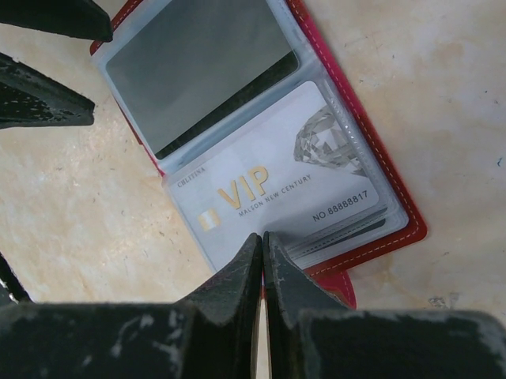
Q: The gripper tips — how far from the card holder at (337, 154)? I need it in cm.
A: 4.9 cm.
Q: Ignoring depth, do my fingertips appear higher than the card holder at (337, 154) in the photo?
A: No.
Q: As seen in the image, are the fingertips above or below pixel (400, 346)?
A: Above.
